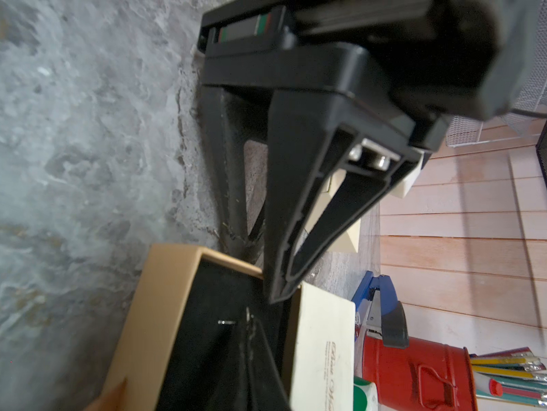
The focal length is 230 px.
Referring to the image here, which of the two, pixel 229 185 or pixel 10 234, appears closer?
pixel 10 234

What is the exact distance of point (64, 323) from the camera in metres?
0.062

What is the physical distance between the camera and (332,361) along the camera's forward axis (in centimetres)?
13.8

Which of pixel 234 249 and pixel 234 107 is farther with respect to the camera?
pixel 234 249

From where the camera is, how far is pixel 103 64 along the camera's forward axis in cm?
7.5

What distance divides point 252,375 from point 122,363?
0.042 meters

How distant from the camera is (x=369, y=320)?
0.968ft

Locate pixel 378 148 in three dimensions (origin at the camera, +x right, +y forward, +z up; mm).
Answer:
(33, 77, 17)

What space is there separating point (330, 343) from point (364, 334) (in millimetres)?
272

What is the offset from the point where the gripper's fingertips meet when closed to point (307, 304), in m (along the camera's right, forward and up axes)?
(0.027, 0.027, 0.001)

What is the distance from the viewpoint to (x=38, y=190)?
59 millimetres

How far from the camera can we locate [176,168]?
0.099 m

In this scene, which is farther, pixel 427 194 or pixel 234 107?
pixel 427 194

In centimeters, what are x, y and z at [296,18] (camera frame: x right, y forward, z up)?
(0.7, 6.9, 5.2)

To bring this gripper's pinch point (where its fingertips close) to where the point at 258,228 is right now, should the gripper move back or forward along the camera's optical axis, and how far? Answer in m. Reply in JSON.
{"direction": "forward", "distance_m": 0.023}

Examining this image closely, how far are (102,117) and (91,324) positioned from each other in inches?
2.55

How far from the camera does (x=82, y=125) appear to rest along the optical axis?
0.069 metres

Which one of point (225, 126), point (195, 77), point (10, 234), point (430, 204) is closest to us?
point (10, 234)

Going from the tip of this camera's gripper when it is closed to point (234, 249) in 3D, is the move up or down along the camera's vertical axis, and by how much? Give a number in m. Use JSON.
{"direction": "up", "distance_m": 0.028}

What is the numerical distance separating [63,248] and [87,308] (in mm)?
19

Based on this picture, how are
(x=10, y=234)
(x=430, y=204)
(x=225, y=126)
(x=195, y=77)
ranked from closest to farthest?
1. (x=10, y=234)
2. (x=225, y=126)
3. (x=195, y=77)
4. (x=430, y=204)

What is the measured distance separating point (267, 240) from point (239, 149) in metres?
0.037

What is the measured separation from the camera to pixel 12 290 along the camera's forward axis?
0.175 ft

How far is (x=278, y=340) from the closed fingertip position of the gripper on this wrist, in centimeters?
2.8

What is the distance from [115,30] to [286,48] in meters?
0.067

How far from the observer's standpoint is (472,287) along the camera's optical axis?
48.6cm

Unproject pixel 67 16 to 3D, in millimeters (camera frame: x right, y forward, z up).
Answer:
(-67, 67, 57)
